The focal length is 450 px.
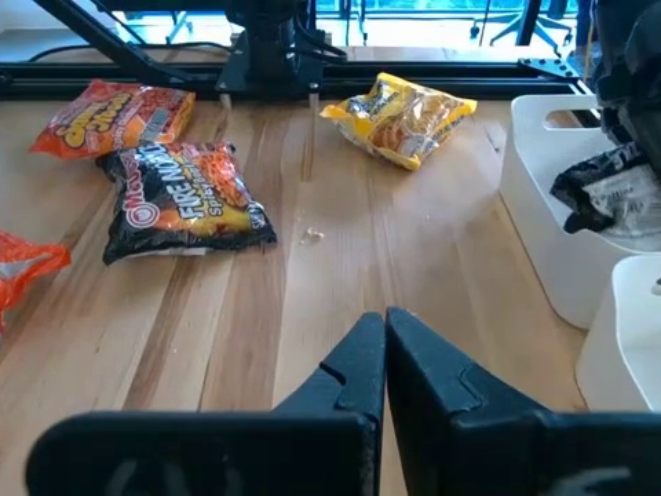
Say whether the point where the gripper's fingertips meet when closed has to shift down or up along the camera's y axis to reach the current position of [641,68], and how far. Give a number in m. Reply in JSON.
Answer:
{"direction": "up", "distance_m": 0.108}

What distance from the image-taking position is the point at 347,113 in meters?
0.449

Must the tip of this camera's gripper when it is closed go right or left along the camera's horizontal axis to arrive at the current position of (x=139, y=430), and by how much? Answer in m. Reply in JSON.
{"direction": "left", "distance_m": 0.029}

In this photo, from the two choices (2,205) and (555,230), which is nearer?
(555,230)

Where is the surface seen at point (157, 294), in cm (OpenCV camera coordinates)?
(-12.6, 3.4, 32.9)

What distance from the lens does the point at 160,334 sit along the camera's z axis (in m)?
0.304

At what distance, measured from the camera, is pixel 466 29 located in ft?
10.224

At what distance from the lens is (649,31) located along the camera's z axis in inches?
7.79

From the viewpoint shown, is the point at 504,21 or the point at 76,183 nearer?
the point at 76,183

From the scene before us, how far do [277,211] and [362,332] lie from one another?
1.044 ft

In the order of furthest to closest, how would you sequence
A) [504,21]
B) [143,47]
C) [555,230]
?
[504,21], [143,47], [555,230]

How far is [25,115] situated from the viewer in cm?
53.8

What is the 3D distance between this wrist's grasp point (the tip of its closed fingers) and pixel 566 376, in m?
0.222

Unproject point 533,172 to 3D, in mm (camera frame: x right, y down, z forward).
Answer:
(167, -62, 361)

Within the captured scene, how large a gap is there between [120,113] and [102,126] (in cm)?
2.6

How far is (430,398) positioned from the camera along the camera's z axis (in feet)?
0.211

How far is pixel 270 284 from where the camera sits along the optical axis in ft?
1.101

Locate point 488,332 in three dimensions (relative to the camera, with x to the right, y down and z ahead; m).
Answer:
(0.107, 0.057, 0.299)

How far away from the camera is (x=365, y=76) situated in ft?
1.898

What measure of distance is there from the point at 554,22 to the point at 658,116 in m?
3.440

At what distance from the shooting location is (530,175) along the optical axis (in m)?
0.336

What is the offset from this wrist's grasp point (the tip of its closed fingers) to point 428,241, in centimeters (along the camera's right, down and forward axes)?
(6.7, -2.4, 25.6)

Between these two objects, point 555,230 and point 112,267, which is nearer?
point 555,230

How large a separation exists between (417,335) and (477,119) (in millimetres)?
486

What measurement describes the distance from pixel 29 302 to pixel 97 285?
4.6cm

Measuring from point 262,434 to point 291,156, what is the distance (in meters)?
0.443

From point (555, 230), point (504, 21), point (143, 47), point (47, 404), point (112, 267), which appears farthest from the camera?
point (504, 21)
